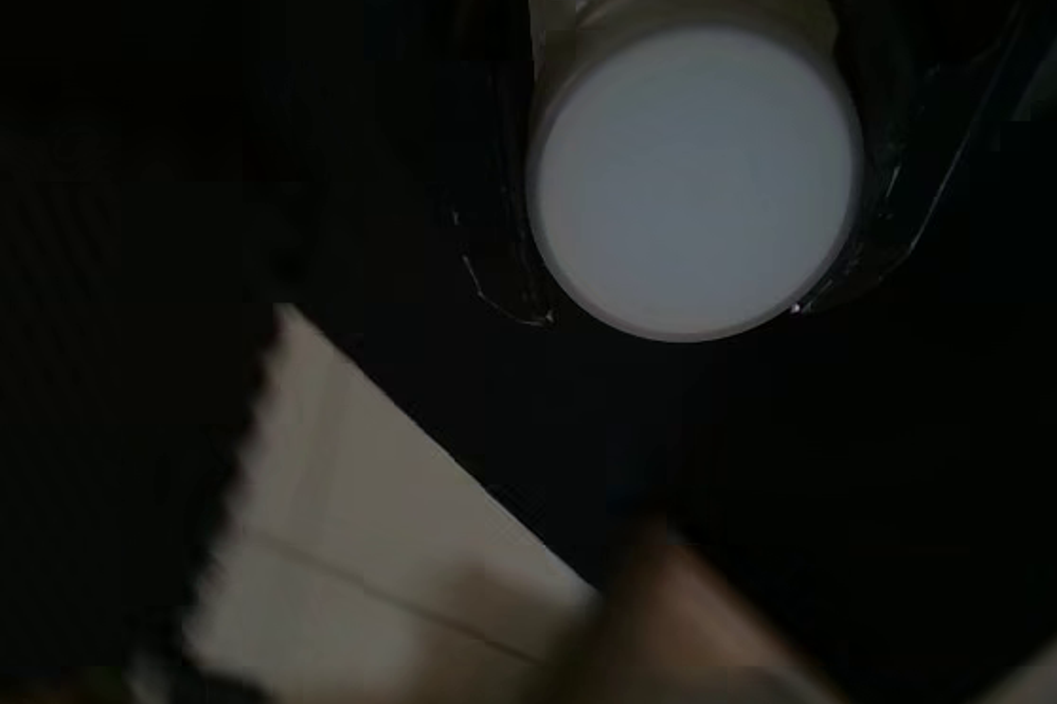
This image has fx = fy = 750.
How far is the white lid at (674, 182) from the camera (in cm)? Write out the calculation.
Physical size ≈ 3.1 cm
Edges: (533, 182), (855, 182)
Apparent size = 855 − 533 = 322 px
Distance from the camera = focal length × physical size / apparent size = 750 × 3.1 / 322 = 7.2 cm
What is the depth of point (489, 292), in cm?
9.0
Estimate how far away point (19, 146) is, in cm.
51.7
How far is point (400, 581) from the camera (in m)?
0.81
